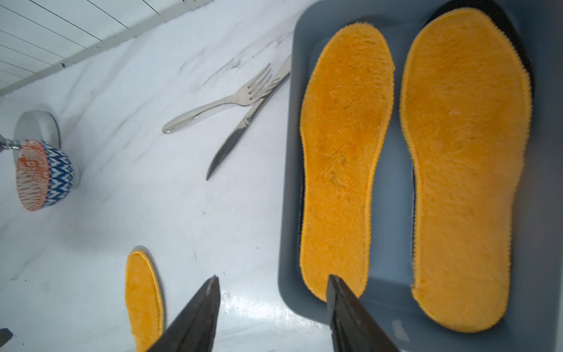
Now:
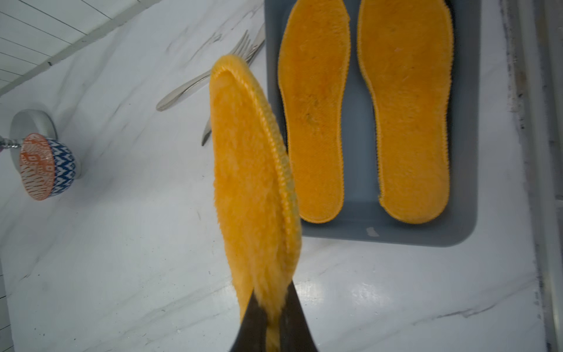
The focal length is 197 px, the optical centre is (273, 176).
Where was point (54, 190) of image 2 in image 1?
[47, 203]
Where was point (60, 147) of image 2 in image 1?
[58, 157]
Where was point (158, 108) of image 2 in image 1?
[164, 130]
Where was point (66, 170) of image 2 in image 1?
[62, 182]
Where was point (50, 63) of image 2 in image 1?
[63, 65]
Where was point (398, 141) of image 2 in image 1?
[444, 224]
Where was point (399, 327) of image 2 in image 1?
out of view
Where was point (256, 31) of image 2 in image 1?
[280, 63]
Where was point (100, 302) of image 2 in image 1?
[82, 326]
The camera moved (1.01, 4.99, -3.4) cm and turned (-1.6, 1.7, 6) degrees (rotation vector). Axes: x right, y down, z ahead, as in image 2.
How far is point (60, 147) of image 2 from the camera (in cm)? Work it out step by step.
Same point in image 1: (58, 157)
Lens distortion: small
With the camera's turn undone = (58, 157) rotated by (1.6, -1.7, -6) degrees = (43, 174)
Shift in y = 174 − 147 = 27 px
Pixels from centre = 174 − 176 = -2 px
Depth = (focal length × move down − pixels from centre × move ahead) ÷ shift = (197 × 4.99 − (-2) × (-3.4)) ÷ 27 = (983.03 − 6.8) ÷ 27 = 976.23 ÷ 27 = 36.2 cm
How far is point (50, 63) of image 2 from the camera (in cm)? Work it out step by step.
Same point in image 1: (63, 65)
Lens distortion: small, but non-square pixels can throw off triangulation
Depth ≈ 46.0 cm
